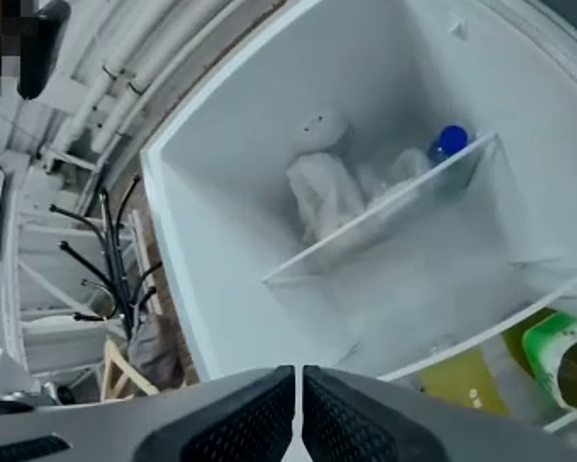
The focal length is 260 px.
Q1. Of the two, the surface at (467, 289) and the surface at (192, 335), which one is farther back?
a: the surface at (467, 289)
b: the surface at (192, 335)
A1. a

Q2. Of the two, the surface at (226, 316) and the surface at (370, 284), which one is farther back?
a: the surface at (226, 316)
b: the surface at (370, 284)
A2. b

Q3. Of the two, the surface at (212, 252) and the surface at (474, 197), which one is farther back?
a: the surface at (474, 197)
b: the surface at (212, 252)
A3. a

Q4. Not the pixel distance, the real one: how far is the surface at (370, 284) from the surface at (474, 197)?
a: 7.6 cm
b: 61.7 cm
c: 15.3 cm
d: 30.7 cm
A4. d

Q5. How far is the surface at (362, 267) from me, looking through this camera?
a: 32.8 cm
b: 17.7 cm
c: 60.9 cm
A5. c

